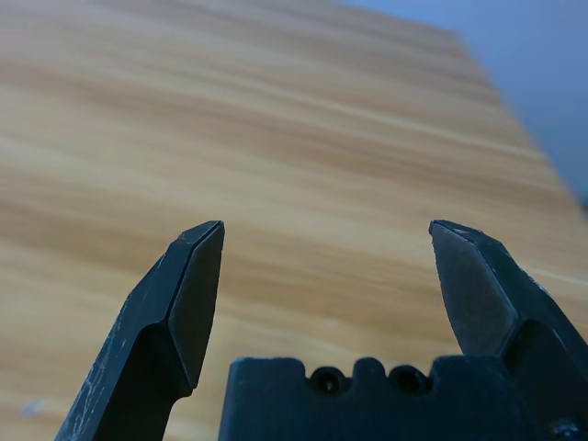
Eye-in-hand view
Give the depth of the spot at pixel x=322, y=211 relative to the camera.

around 29.1 centimetres

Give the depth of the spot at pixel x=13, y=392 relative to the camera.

around 15.5 centimetres

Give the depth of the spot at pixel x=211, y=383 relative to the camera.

around 17.3 centimetres

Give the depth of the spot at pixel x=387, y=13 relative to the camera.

around 89.6 centimetres

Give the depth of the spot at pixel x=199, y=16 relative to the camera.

around 64.0 centimetres

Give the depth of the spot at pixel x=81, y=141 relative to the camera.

around 30.0 centimetres

